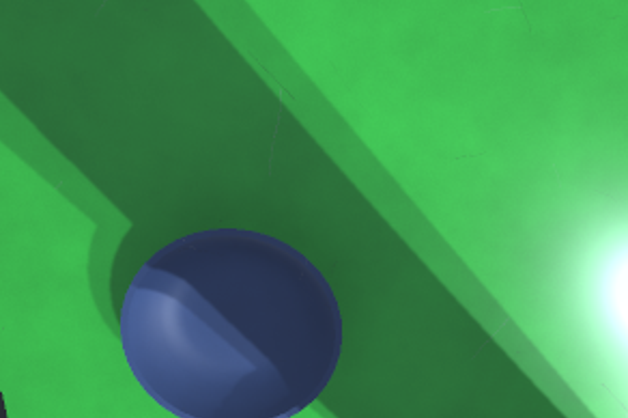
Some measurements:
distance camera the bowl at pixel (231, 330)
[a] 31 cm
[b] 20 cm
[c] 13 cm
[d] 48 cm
[a]
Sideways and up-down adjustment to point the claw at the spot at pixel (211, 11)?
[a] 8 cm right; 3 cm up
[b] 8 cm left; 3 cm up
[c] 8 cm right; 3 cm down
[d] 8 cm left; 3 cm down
[b]
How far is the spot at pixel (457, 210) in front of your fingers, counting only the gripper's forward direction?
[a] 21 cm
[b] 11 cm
[a]
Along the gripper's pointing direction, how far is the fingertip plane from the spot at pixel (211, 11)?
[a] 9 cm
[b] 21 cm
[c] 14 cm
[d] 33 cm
[b]
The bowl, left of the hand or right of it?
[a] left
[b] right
[a]
